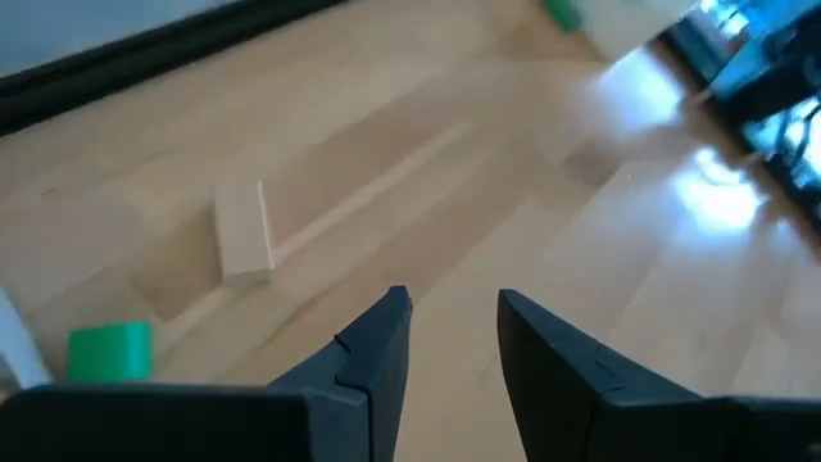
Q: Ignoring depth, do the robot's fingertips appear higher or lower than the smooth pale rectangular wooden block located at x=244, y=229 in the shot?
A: lower
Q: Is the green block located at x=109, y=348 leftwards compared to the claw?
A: yes
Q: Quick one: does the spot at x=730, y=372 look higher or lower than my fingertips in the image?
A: lower
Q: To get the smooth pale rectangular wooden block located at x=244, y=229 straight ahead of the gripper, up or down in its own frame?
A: down
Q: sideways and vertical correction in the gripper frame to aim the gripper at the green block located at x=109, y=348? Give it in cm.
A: 17.2 cm left, 7.5 cm down
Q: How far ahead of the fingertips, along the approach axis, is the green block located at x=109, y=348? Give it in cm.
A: around 8.7 cm
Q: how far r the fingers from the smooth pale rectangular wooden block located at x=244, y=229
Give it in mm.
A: around 187 mm
